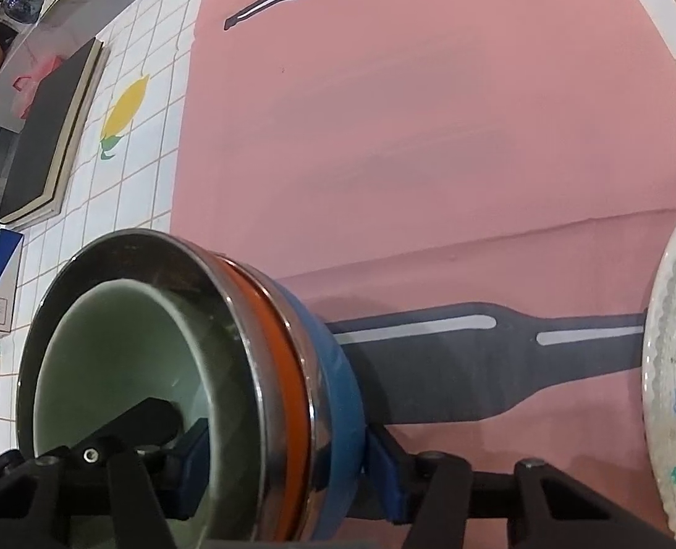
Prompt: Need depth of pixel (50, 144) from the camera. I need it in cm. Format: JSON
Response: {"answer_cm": 39.1}

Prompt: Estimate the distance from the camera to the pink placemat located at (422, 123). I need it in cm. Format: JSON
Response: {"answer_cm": 19.9}

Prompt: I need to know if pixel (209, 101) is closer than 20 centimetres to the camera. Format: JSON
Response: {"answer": false}

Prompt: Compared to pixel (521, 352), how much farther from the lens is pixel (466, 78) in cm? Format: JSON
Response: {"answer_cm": 3.8}

